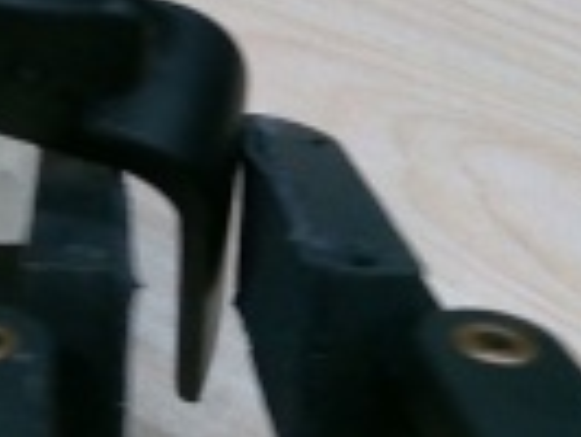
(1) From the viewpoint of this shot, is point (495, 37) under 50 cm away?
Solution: Yes.
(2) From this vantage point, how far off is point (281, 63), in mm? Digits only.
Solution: 197
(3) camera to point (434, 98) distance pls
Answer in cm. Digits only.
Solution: 20.3
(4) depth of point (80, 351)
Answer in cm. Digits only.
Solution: 7.4
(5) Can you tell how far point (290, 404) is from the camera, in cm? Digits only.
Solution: 8.2
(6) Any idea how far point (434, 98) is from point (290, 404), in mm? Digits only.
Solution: 130
